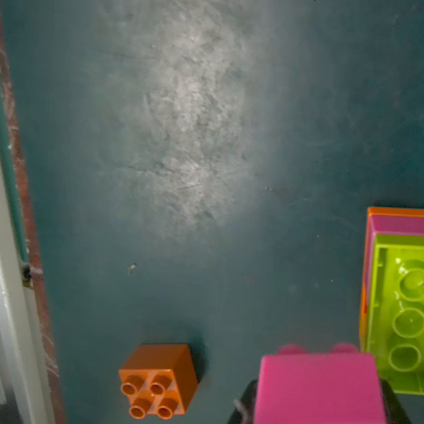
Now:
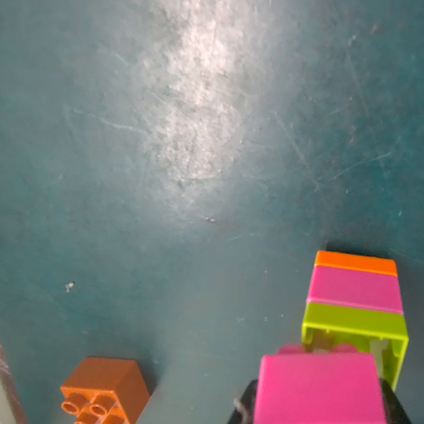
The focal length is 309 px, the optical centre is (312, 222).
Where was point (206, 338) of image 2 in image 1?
[258, 312]
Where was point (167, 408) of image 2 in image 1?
[215, 396]
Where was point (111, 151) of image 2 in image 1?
[183, 132]
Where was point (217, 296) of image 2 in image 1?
[271, 266]
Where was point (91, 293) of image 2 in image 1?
[151, 274]
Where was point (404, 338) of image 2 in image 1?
out of view
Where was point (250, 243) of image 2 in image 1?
[305, 208]
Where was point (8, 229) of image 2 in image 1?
[79, 215]
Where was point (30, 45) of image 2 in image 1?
[123, 43]
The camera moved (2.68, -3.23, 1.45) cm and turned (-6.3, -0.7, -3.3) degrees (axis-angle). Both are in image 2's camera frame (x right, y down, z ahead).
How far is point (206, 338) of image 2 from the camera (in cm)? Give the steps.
In image 1: (258, 312)
Lens distortion: small, but non-square pixels can throw off triangulation
Estimated depth ~ 16.7 cm
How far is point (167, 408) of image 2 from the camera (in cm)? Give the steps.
In image 1: (215, 396)
Lens distortion: small, but non-square pixels can throw off triangulation
Estimated depth ~ 19.9 cm
